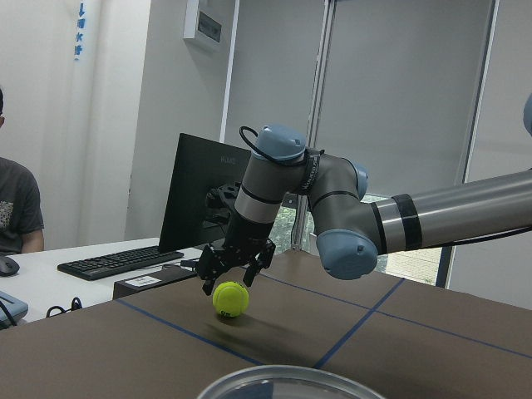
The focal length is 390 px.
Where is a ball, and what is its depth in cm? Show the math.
Position in the image: (229, 297)
Edges: (230, 281), (230, 317)
Span in the image = 317 − 281 = 36 px
Real span ≈ 6.5 cm
Depth = focal length × real span ÷ span in the image = 390 × 6.5 ÷ 36 = 70.4 cm
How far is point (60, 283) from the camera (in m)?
1.030
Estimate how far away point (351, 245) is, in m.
0.503
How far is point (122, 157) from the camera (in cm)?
221.6
